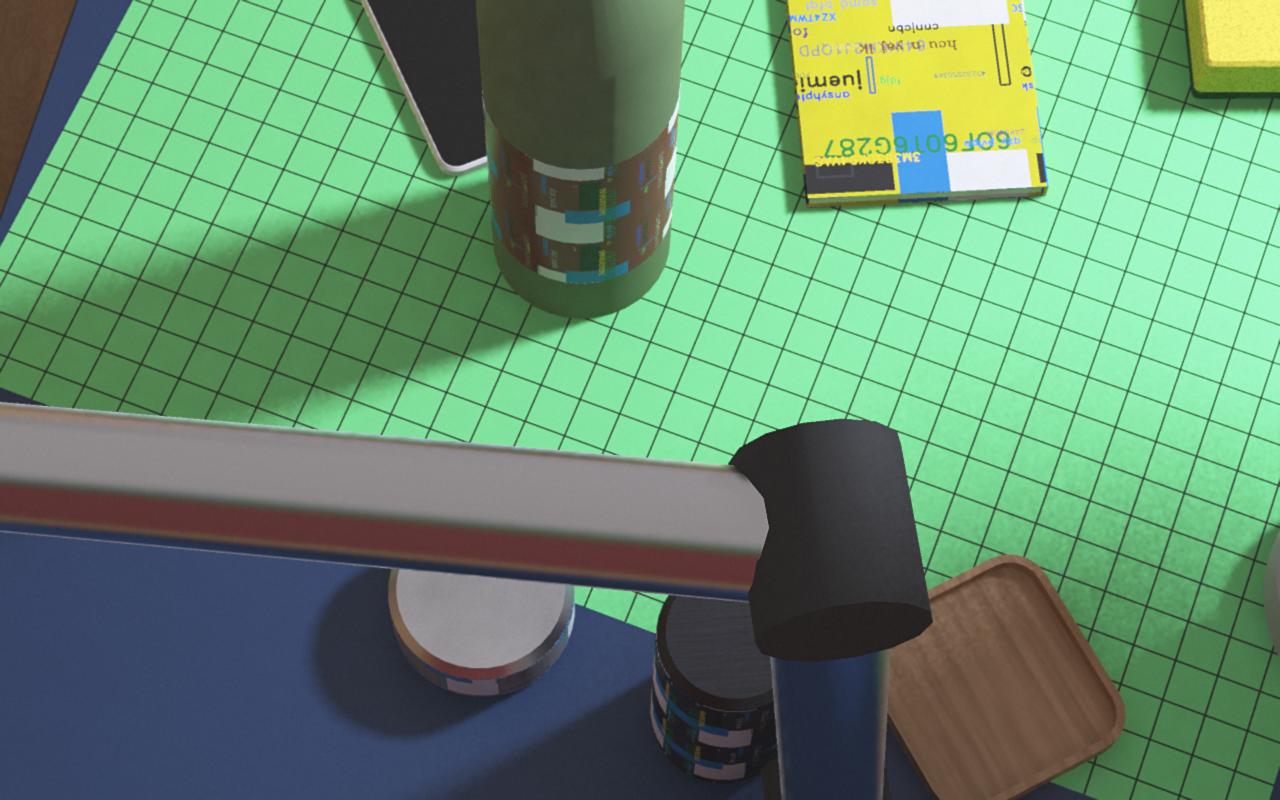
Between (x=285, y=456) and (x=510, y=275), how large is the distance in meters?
0.512

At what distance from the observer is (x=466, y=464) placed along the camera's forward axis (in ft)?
2.716

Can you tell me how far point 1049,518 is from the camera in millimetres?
1309

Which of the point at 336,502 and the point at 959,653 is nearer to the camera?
the point at 336,502

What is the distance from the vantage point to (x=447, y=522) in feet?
2.700

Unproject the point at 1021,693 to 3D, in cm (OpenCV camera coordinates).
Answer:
(17.6, 13.5, 127.1)

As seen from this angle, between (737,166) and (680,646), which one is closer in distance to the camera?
(680,646)

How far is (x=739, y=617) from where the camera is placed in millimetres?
1158

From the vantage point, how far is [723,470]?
32.35 inches

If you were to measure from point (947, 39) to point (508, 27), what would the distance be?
1.124 feet

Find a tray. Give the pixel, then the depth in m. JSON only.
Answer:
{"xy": [999, 687], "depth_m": 1.272}

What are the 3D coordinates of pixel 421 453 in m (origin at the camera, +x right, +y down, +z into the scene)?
(-0.066, 0.016, 0.833)

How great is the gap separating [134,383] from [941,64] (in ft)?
1.419

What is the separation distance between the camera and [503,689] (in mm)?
1258

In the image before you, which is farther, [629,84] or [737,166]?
[737,166]

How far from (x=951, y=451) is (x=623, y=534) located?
0.531m

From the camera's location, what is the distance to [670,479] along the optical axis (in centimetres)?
81.8

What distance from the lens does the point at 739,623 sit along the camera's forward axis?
1157mm
